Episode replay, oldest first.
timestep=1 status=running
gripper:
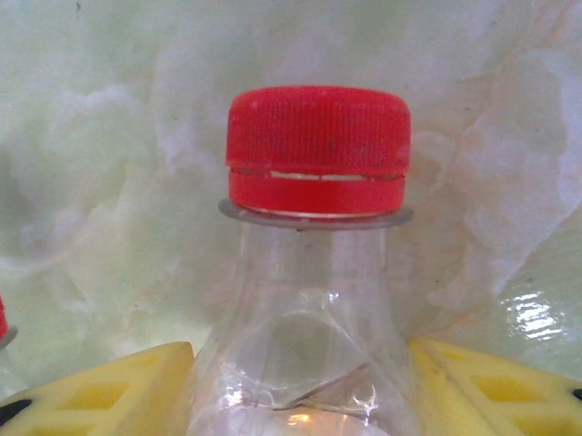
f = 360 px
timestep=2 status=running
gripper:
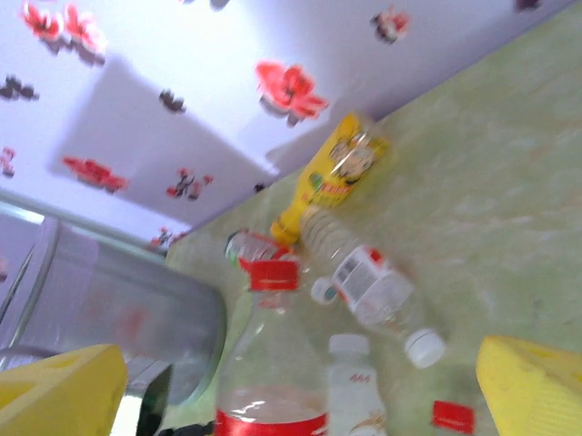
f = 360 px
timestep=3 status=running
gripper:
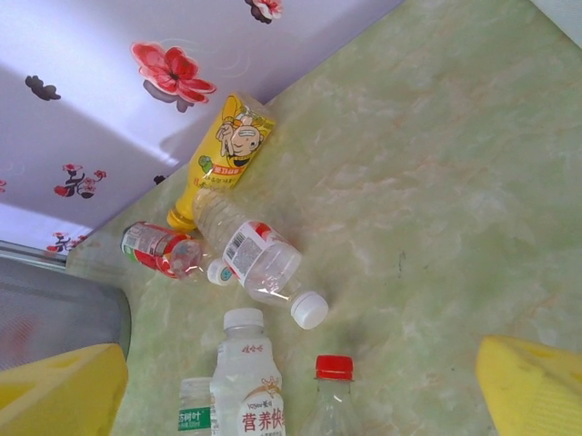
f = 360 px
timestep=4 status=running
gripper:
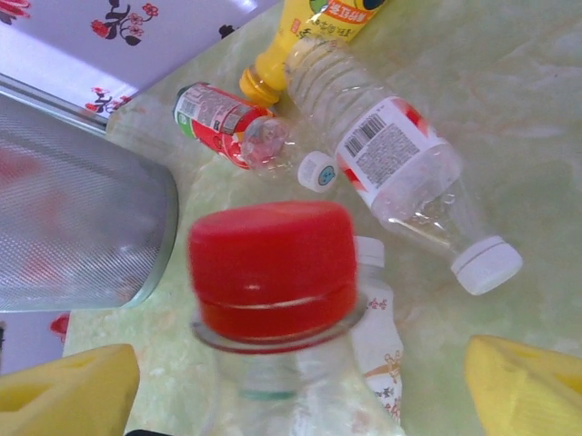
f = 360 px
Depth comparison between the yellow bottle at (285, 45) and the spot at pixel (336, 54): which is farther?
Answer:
The yellow bottle at (285, 45).
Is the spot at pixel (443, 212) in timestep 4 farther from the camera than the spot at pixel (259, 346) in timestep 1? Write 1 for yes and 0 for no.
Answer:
1
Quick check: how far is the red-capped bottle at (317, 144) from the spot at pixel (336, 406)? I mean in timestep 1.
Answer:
0.059 m.
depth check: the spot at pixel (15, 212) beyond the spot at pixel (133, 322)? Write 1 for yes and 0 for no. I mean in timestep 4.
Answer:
0
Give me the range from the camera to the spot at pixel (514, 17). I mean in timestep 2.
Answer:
0.399 m.
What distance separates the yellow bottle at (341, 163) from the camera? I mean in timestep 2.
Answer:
0.436 m.
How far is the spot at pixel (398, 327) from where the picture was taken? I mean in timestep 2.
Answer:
0.345 m.
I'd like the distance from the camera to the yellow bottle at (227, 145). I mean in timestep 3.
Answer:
0.437 m.
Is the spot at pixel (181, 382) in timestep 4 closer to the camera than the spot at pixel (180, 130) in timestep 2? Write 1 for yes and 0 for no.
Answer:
1
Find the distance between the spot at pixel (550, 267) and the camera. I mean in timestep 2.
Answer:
0.290 m.
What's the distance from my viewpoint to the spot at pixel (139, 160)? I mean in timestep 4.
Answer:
0.468 m.
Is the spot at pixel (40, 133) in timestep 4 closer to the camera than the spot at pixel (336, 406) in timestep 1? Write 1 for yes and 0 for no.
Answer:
0
